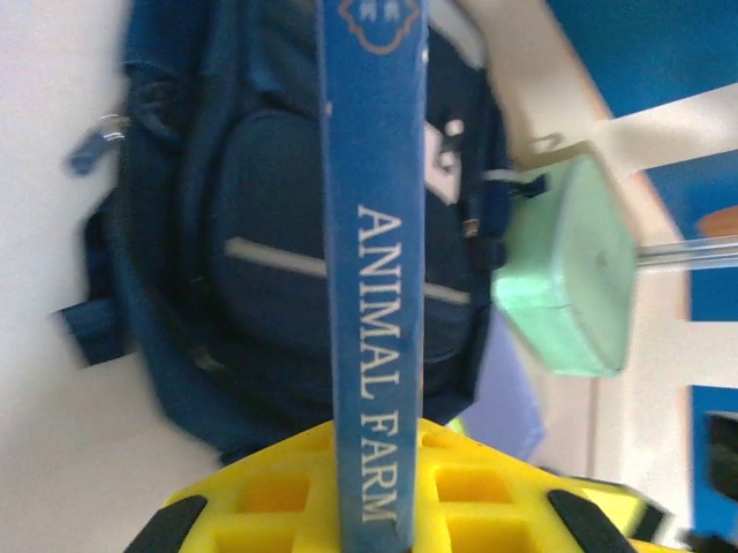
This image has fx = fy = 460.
how much deeper in the frame is the mint-green zip case @ (571, 277) than point (47, 172)
1) 27.7cm
2) 40.2cm
Answer:
1)
Checking: how far is point (132, 110) from my camera right now?
1) 5.7cm
2) 2.8cm
3) 11.9cm
4) 24.7cm
Answer:
4)
Could you figure out which of point (305, 195) and point (587, 142) is farther away?
1) point (587, 142)
2) point (305, 195)
Answer:
1)
I want to know how far point (279, 302) is from the camera.
1) 6.7cm
2) 56.0cm
3) 27.7cm
4) 13.6cm
Answer:
3)
Any idea how far the mint-green zip case @ (571, 277) is from point (305, 195)?
1) 36.0cm
2) 54.0cm
Answer:
1)
